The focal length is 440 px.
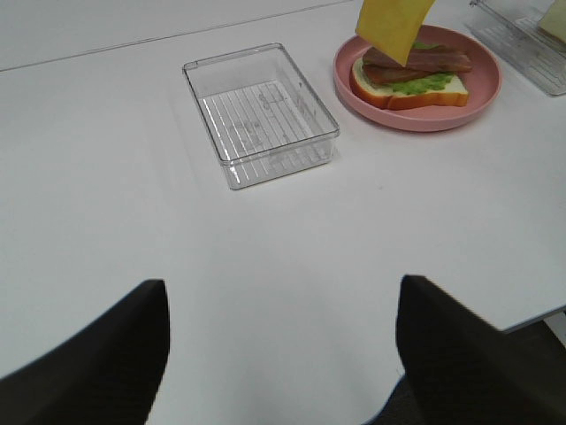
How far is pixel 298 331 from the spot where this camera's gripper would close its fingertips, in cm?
26.3

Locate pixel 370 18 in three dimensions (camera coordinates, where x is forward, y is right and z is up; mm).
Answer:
(512, 104, 204)

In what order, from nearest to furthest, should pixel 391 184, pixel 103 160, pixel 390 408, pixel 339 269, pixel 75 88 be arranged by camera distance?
pixel 390 408
pixel 339 269
pixel 391 184
pixel 103 160
pixel 75 88

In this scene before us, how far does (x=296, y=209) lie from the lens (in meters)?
0.456

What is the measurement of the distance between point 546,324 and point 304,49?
0.467 m

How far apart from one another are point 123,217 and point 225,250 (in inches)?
4.64

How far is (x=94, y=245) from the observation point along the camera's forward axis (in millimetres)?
432

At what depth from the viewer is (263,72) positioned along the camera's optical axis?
59.0cm

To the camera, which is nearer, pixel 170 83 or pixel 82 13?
pixel 170 83

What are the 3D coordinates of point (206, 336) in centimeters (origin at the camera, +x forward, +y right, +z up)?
(36.8, -6.3, -12.1)

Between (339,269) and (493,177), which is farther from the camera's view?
(493,177)

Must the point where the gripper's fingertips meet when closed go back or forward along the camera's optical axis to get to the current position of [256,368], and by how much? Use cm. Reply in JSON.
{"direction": "forward", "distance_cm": 23.0}

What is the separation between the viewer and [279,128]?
1.768 feet

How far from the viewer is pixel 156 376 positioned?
10.9 centimetres

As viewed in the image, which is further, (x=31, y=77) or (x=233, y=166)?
(x=31, y=77)

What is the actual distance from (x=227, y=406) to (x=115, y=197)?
0.823 feet

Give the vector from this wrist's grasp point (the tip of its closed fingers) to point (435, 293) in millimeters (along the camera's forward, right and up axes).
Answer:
(-16, 37, 8)

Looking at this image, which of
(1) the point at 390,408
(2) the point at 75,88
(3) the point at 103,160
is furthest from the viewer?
(2) the point at 75,88

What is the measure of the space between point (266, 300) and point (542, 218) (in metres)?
0.288

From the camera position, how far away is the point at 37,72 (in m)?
0.629

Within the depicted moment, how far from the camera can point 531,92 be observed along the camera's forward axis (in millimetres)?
573

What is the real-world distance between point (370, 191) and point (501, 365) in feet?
1.310

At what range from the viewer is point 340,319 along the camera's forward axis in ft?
1.232

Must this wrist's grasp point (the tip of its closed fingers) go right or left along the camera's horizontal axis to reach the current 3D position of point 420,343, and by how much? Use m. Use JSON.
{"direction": "right", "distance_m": 0.033}

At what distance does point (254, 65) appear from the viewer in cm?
57.7

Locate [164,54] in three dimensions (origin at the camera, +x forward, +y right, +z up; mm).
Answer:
(653, -175, 206)

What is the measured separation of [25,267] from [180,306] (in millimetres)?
159
